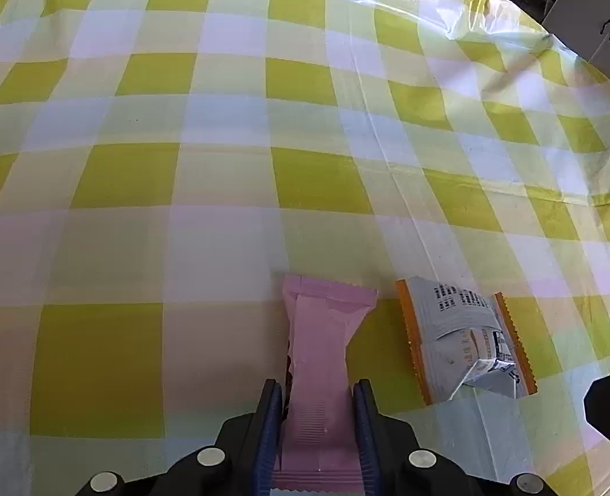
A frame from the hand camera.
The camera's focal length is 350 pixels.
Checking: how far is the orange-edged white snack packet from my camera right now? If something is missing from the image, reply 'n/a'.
Close to 131mm.
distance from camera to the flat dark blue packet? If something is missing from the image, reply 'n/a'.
n/a
